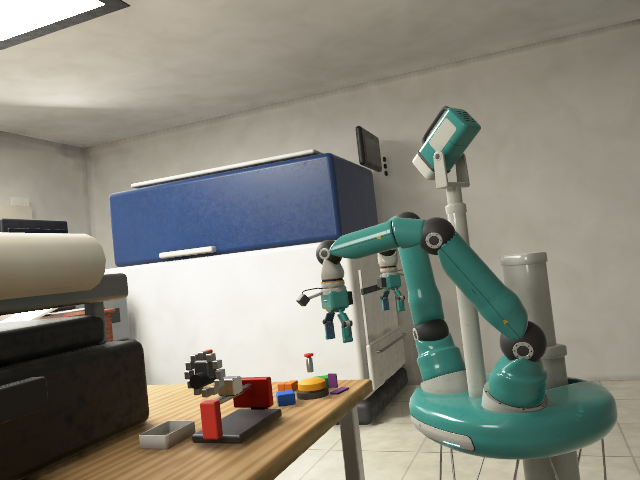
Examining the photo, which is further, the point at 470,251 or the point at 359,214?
the point at 359,214

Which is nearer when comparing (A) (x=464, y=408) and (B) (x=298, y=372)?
(A) (x=464, y=408)

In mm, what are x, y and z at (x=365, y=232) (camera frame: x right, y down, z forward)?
(116, -19, 1406)

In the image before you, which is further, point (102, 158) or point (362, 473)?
point (102, 158)

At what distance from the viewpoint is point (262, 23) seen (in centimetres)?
394.9

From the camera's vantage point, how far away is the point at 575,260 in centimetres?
480.6

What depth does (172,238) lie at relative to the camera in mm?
4864

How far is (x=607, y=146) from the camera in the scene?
15.475ft

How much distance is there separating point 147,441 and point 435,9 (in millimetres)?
3595

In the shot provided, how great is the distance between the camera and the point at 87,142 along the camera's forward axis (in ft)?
21.692

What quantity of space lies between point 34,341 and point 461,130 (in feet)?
4.363

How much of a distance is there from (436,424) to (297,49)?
3688mm

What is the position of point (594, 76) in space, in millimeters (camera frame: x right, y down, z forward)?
(2360, -1405, 4755)

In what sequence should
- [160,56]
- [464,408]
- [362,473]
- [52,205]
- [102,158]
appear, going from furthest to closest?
1. [102,158]
2. [52,205]
3. [160,56]
4. [362,473]
5. [464,408]

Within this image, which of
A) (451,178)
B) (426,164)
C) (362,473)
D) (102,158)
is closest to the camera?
(426,164)

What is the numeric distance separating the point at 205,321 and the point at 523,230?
2915 mm

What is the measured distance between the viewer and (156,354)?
487.5cm

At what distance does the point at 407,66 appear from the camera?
517.7 centimetres

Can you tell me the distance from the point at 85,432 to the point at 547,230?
169.46 inches

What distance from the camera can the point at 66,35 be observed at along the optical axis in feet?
12.483

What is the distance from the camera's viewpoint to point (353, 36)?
4351 mm

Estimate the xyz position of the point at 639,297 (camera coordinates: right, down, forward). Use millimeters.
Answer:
(2672, 481, 4626)

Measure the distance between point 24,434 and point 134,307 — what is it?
12.071ft
